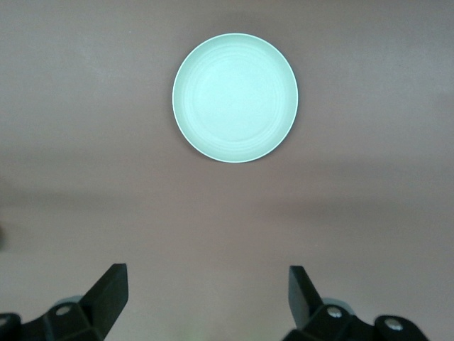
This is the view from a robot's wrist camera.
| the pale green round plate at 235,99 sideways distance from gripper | Right 1.1 inches |
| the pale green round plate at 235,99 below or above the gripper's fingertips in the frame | Above |
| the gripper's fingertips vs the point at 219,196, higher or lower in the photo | Lower |
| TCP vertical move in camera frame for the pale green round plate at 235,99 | Up |
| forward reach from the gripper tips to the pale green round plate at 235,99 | 14.4 inches |
